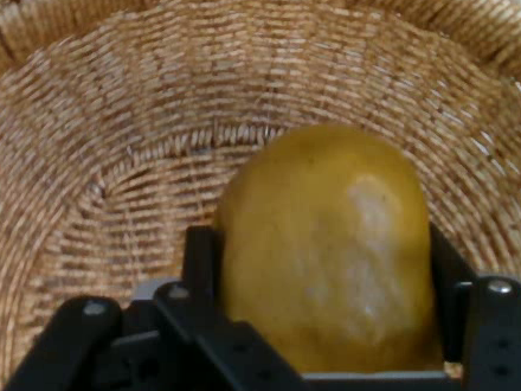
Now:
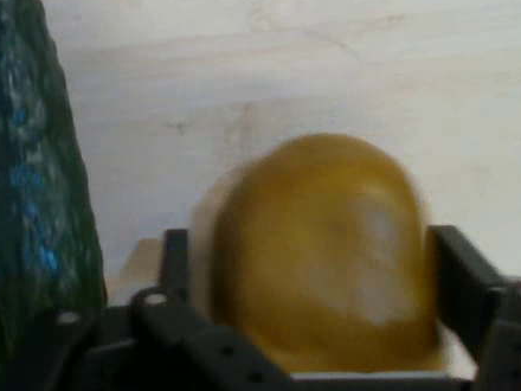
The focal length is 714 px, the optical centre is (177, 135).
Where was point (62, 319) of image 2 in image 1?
on the gripper
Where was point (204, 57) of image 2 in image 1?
out of view
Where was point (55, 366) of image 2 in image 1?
on the gripper
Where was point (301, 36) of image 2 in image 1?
out of view
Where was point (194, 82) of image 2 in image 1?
out of view
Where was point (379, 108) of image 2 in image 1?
out of view
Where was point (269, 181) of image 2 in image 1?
moved
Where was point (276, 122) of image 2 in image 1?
out of view
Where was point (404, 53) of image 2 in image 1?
out of view
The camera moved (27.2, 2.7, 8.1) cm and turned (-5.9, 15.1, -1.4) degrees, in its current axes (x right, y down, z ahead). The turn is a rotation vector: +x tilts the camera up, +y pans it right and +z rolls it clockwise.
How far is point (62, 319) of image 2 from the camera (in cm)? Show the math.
Match in image 1: it moves with the camera, so can't triangulate
Depth by eye ≈ 13.0 cm
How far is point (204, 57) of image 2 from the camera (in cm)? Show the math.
Match in image 1: out of view, so can't triangulate
Depth by eye ≈ 23.8 cm
